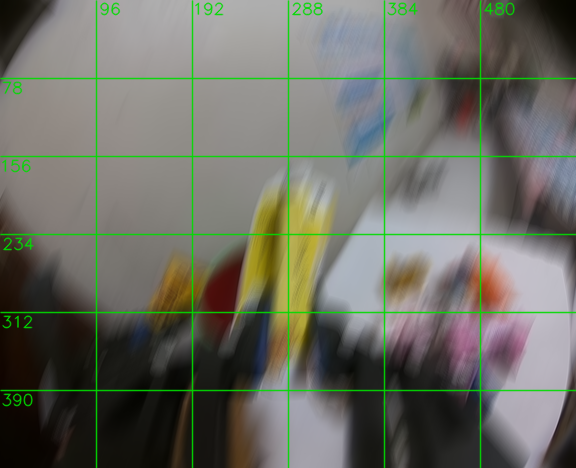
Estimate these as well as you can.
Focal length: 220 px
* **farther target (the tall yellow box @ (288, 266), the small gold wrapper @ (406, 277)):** The small gold wrapper
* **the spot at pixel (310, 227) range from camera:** 121 mm
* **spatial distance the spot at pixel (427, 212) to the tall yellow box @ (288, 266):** 1163 mm
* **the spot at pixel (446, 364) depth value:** 186 mm
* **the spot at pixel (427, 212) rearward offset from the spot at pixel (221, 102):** 562 mm
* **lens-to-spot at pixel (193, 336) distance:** 608 mm
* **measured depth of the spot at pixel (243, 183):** 565 mm
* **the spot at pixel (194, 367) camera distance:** 61 mm
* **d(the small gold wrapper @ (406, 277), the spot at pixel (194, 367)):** 329 mm
